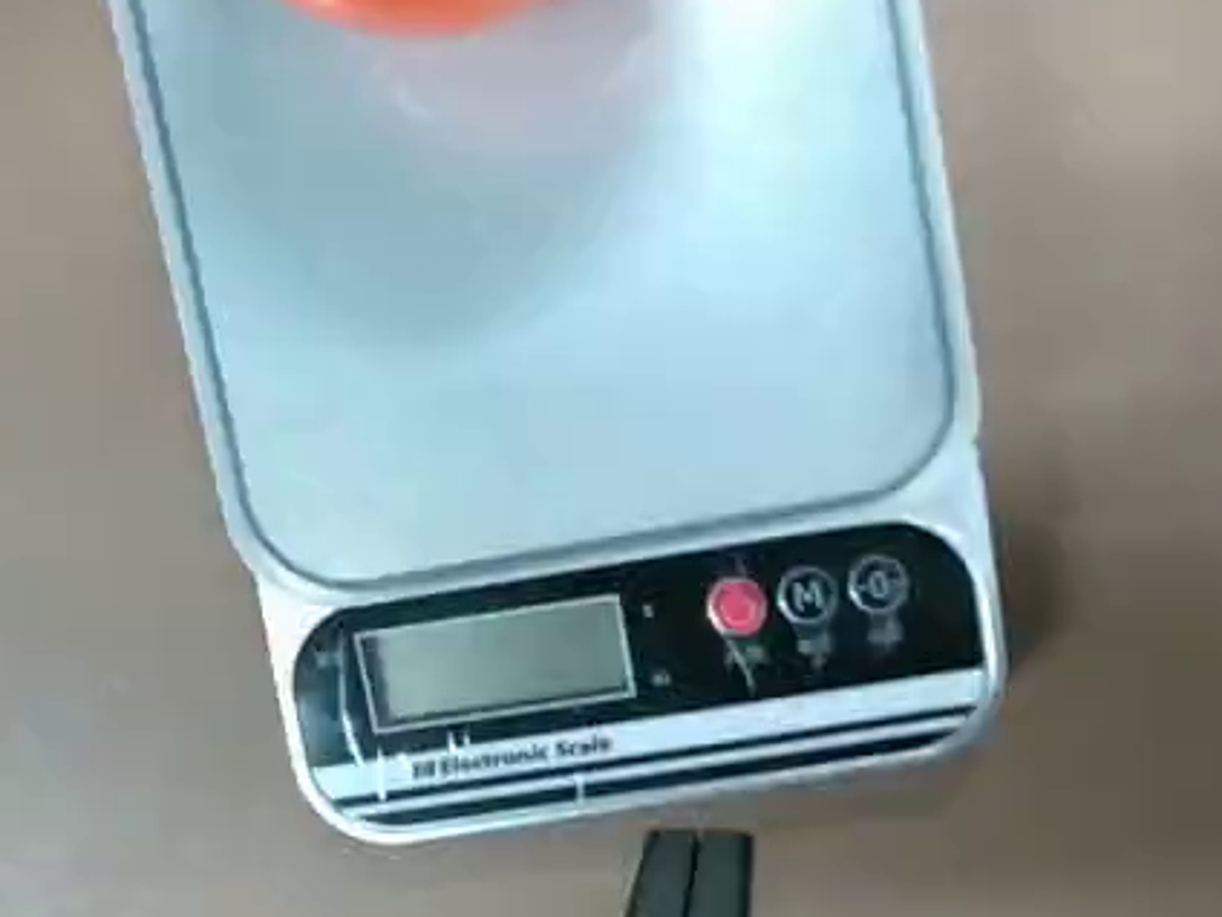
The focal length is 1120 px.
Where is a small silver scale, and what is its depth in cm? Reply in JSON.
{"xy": [574, 327], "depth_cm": 20.7}
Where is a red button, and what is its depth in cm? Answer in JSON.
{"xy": [736, 601], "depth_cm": 22.7}
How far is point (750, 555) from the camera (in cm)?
22.6
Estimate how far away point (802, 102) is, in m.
0.205
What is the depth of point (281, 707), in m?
0.227
